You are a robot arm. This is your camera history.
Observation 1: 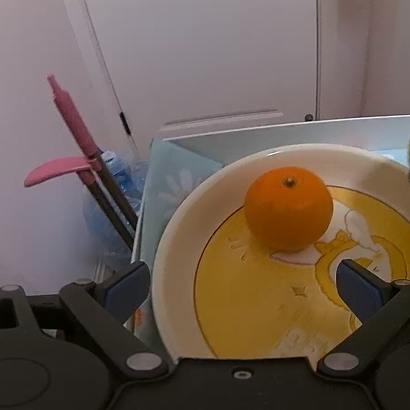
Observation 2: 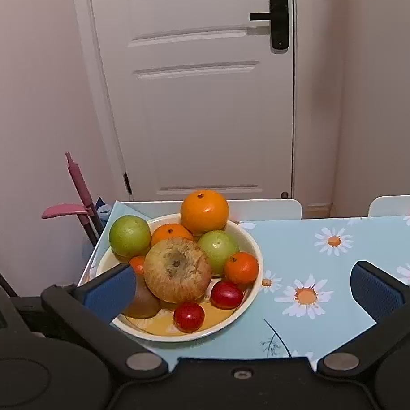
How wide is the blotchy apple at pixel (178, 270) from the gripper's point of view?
Maybe 6.9 centimeters.
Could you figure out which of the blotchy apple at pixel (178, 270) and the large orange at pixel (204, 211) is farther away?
The large orange is further away.
